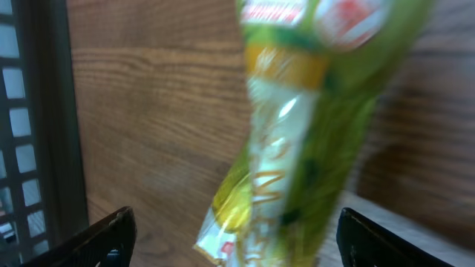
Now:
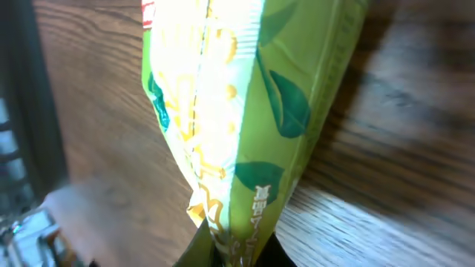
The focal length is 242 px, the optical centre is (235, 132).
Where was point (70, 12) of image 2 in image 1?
[115, 53]
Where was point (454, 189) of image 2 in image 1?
out of view
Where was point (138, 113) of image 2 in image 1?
[194, 142]
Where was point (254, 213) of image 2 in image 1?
moved
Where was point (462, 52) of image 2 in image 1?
out of view
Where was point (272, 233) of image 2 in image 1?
on the gripper
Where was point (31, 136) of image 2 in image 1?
[55, 183]
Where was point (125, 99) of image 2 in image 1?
[177, 130]
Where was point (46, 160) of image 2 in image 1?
[67, 210]
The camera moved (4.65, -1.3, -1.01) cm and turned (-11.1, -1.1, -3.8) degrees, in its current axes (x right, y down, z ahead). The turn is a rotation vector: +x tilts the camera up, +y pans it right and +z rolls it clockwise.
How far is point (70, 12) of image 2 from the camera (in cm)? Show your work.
Same point in image 1: (115, 53)
Lens distortion: small
Corrected for the turn = (115, 53) rotated by (11.1, 1.1, 3.8) degrees = (118, -11)
Shift in x = 118 - 70 = 48 px
Pixels from centre = 118 - 235 = -117 px
Depth = (focal length × move right - pixels from centre × move ahead) / shift = (242 × 4.65 - (-117) × (-1.01)) / 48 = (1125.3 - 118.17) / 48 = 1007.13 / 48 = 21.0 cm
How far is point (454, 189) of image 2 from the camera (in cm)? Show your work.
Same point in image 1: out of view, so can't triangulate
Depth ≈ 7.3 cm
